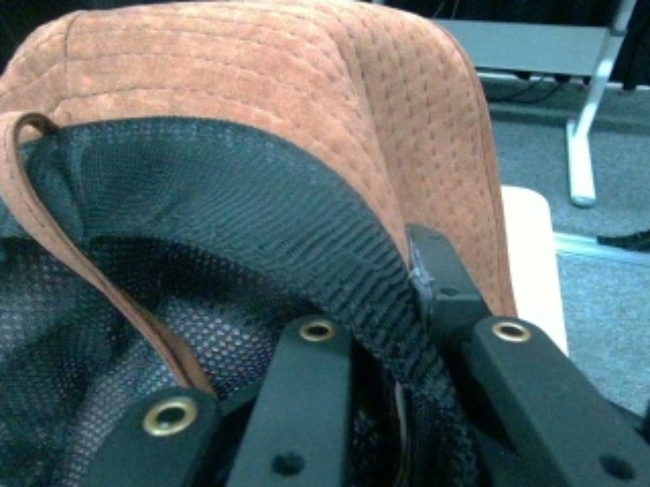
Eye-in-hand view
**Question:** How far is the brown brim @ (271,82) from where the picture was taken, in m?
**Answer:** 0.100

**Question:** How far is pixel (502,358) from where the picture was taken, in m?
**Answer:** 0.065

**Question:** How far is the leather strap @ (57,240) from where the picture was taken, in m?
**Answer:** 0.086

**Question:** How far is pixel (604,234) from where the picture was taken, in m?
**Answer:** 1.225

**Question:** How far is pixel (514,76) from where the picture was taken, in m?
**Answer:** 1.935

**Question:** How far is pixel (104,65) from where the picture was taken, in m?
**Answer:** 0.108

